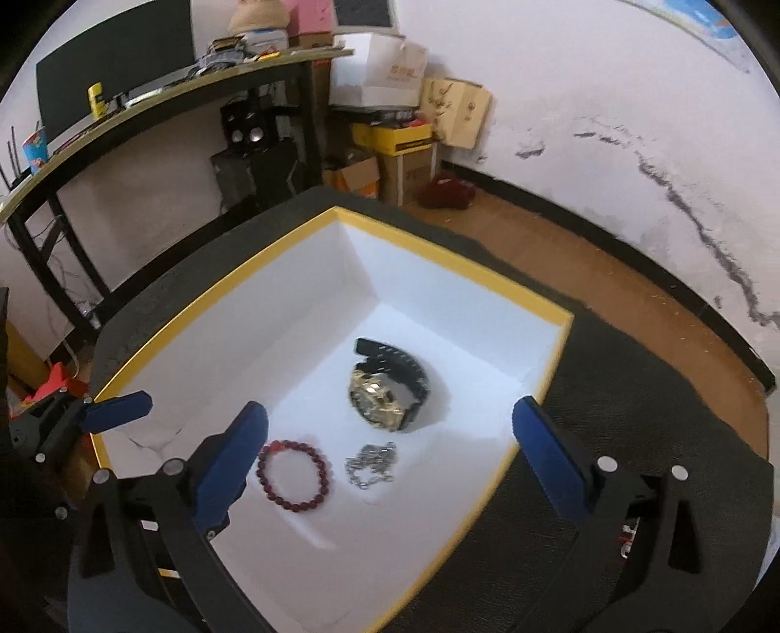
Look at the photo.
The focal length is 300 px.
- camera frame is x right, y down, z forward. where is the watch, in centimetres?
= (-0.6, 3.9, 26.1)
